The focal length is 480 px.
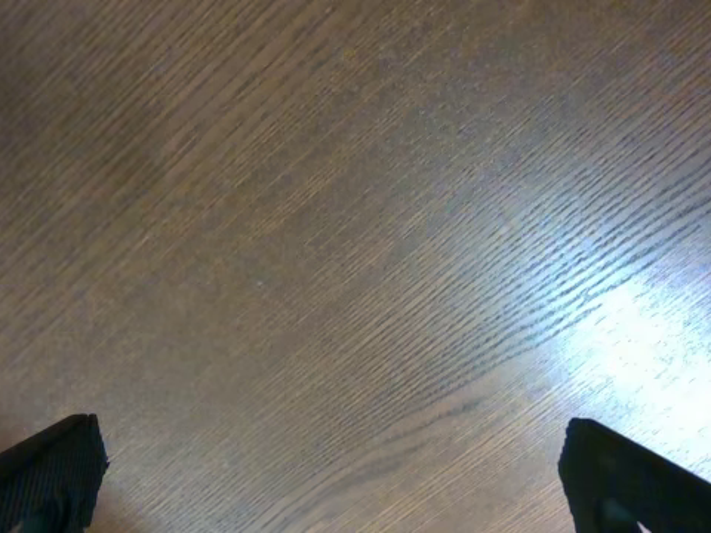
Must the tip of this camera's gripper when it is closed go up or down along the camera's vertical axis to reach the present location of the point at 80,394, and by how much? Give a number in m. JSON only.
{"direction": "down", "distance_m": 0.026}

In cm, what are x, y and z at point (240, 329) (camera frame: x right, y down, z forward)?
(-5.3, 2.9, 22.0)

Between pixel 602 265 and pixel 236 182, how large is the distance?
0.572 feet

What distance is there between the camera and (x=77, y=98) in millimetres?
185

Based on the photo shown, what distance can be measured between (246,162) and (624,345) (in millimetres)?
205

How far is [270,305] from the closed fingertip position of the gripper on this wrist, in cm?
12.9

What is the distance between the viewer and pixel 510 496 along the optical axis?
0.266 m

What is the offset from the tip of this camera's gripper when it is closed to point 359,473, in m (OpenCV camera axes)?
(0.007, 0.073, 0.155)

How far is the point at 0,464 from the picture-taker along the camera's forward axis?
6.8 centimetres

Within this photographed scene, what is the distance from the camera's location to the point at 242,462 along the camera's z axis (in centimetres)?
23.9

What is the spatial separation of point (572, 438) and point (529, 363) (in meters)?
0.157

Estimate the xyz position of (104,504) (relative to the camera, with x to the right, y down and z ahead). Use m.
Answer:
(-0.128, 0.121, 0.237)

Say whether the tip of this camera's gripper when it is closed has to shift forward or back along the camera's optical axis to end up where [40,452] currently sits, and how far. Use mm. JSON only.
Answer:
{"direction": "back", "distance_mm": 21}

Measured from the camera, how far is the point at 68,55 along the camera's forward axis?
0.180 m

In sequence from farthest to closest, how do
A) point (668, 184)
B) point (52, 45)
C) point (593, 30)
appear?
point (668, 184), point (593, 30), point (52, 45)

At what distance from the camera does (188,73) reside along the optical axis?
18.8 centimetres

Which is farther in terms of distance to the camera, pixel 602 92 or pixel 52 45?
pixel 602 92

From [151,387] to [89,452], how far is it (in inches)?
5.66

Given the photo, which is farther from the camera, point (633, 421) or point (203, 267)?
point (633, 421)

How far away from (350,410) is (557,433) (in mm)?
111

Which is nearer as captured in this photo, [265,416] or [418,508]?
[265,416]

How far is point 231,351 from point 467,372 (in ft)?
0.378

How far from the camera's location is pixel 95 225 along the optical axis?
0.199 m

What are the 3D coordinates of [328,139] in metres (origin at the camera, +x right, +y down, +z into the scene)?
(-0.012, -0.053, 0.202)

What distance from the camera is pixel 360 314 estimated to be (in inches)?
8.88

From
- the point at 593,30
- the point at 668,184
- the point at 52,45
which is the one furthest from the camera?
the point at 668,184

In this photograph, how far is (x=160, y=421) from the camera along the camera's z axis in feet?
0.747
